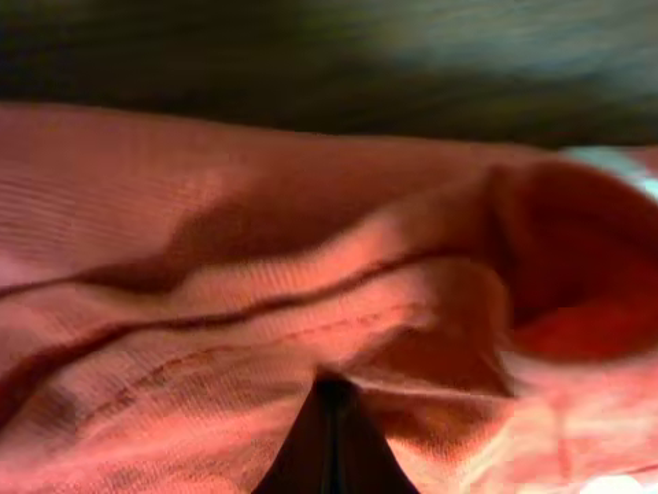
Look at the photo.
1. Report the depth value at the point at (528, 242).
[1] 6.0 in [2] 16.6 in [3] 10.0 in [4] 3.6 in
[4]
2. Report the depth value at the point at (40, 368).
[1] 26.7 in [2] 6.8 in [3] 13.4 in [4] 3.4 in
[4]
3. Report the depth value at the point at (99, 203).
[1] 5.0 in [2] 1.8 in [3] 1.1 in [4] 3.0 in
[4]
4. Report the depth value at the point at (302, 253).
[1] 3.3 in [2] 7.3 in
[1]
5. Report the depth value at the point at (309, 262).
[1] 1.0 in [2] 1.9 in [3] 3.4 in [4] 0.6 in
[3]
